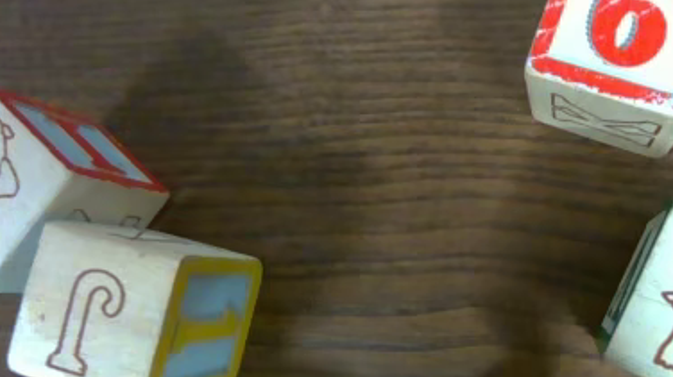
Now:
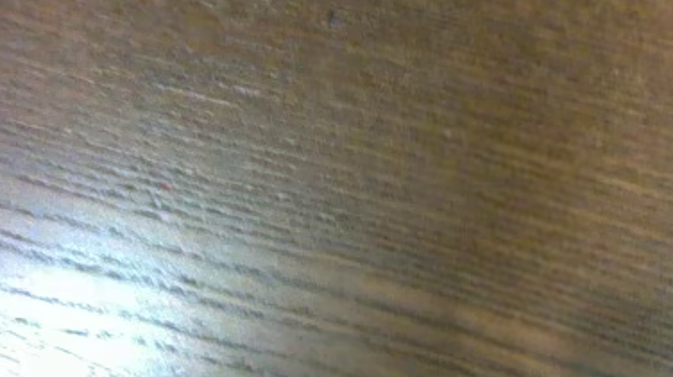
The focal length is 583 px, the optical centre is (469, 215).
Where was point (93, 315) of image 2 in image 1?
out of view
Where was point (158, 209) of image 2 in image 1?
out of view
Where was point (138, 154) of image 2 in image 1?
out of view
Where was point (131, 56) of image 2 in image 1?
out of view
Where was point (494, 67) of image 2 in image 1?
out of view
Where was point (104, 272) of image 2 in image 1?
out of view
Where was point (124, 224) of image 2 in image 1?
out of view
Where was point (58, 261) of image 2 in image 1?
out of view
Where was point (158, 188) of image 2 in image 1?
out of view
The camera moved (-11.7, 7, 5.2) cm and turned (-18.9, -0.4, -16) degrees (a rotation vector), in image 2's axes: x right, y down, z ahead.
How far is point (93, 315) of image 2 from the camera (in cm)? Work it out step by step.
In image 1: out of view, so can't triangulate
Estimated depth ≈ 13.0 cm
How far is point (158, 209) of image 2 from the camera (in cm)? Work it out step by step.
In image 1: out of view, so can't triangulate
Estimated depth ≈ 12.2 cm
